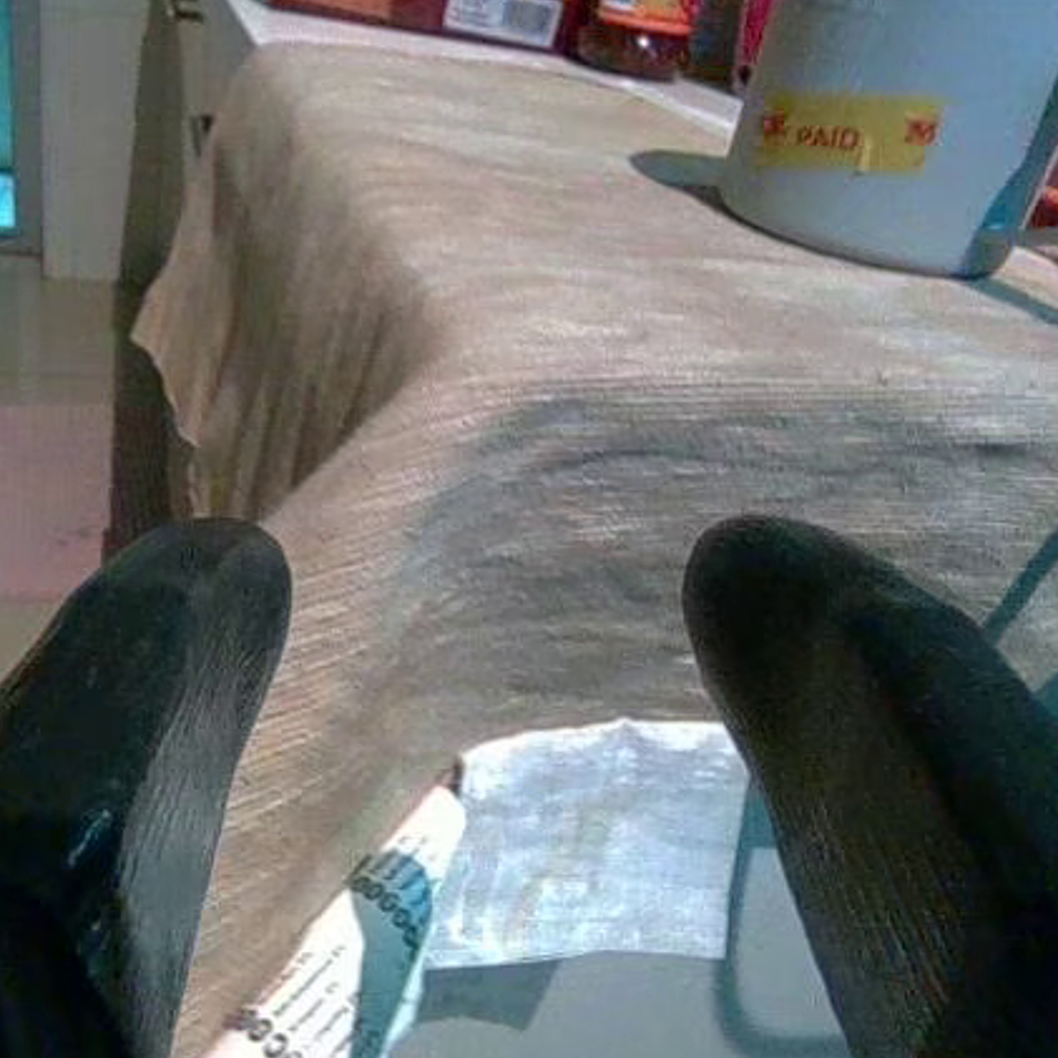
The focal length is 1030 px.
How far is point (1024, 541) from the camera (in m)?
0.219
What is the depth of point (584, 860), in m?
0.242
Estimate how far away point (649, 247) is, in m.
0.246
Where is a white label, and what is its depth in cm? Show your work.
Pixel: (483, 8)
Endpoints: (449, 2), (557, 25)
Size in pixels = √((557 - 449)² + (25 - 2)²) = 110 px
Physical size ≈ 6.7 cm
Distance from the camera = focal length × physical size / size in pixels = 1030 × 6.7 / 110 = 62.7 cm
